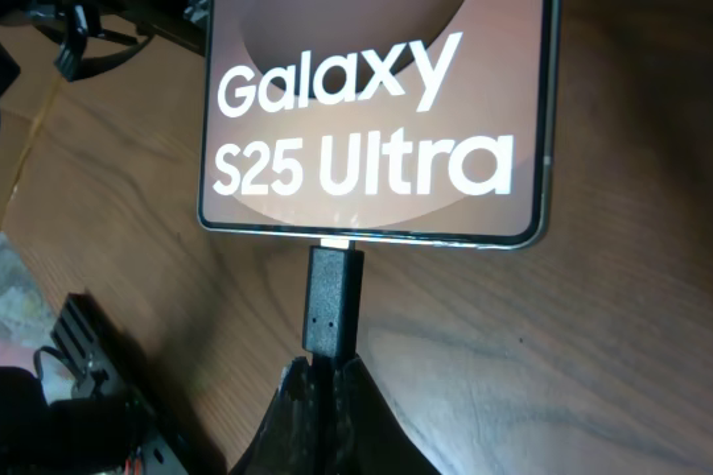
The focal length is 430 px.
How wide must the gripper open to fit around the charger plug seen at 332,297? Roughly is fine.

1 cm

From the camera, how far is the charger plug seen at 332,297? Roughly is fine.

9 cm

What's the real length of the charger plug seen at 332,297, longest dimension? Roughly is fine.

2 cm

